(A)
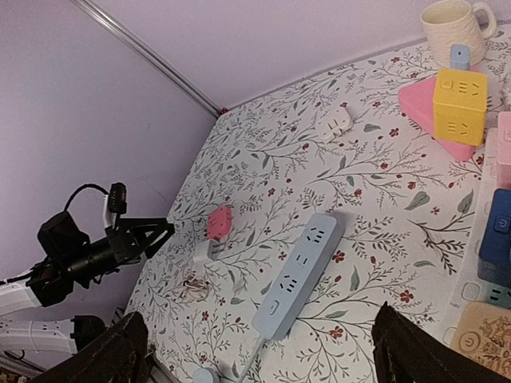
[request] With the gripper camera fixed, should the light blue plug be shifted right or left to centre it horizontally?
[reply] left
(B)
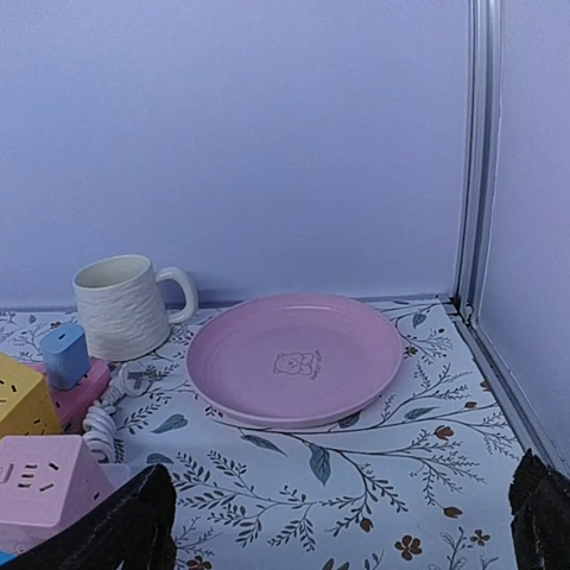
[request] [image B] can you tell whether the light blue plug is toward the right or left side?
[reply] left
